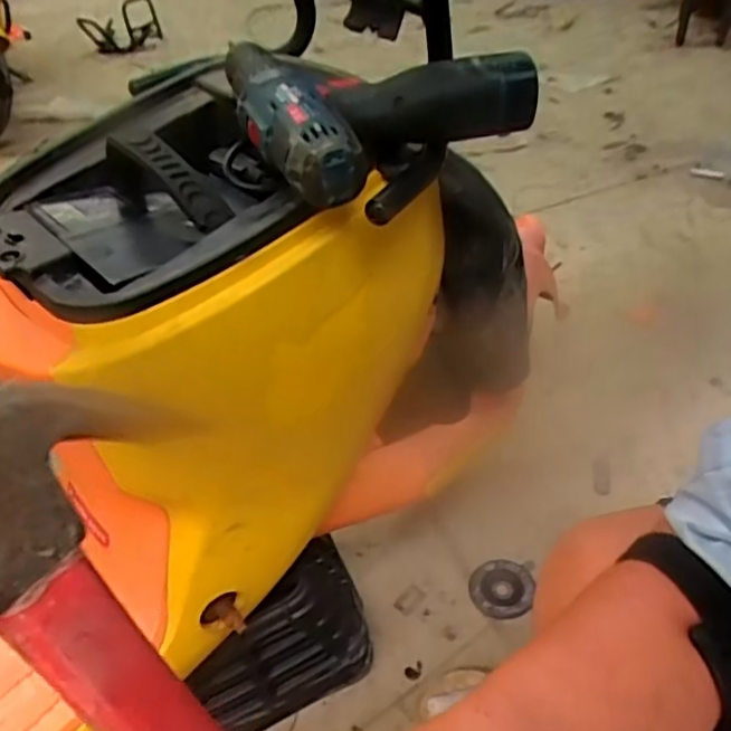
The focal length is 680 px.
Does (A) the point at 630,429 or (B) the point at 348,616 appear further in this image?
(A) the point at 630,429

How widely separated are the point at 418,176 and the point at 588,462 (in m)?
0.825

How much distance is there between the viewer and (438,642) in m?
0.934

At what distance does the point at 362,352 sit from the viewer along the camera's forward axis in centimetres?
59.7

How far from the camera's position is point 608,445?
1.206 m

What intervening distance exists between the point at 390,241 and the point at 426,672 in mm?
644

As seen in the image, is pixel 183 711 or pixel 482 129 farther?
pixel 482 129

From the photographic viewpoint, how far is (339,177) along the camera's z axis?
413 millimetres

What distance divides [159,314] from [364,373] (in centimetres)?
24.8

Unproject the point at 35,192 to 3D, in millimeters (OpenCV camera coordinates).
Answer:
(-263, -138, 546)

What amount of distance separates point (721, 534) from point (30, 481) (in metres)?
0.262

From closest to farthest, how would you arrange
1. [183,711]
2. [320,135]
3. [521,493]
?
[183,711] < [320,135] < [521,493]

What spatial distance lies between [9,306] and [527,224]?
68.0 cm

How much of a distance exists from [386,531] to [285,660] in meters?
0.340

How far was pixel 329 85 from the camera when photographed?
458 millimetres

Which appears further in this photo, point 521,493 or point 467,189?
point 521,493

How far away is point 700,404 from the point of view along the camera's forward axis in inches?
53.06

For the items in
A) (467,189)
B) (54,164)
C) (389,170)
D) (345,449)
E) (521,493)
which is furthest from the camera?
(521,493)

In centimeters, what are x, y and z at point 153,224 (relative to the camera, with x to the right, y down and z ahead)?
(-16.8, -11.2, 54.2)

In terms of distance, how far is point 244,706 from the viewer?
2.531 feet

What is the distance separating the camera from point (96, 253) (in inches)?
18.61

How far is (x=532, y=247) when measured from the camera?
954 mm

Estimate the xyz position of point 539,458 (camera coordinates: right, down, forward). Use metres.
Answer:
(0.296, 0.159, 1.164)
